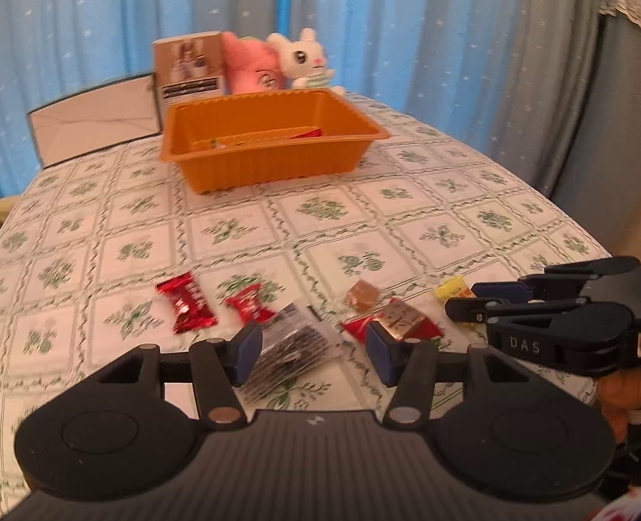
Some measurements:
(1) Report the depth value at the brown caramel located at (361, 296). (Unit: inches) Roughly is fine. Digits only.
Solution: 9
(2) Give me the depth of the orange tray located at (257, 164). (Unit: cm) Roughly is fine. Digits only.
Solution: 33
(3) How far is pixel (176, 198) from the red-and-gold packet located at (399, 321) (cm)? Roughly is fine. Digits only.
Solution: 29
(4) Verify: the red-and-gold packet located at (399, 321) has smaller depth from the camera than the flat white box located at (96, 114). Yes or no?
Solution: yes
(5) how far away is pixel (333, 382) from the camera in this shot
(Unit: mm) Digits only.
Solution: 191
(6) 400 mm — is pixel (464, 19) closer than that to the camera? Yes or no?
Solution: no
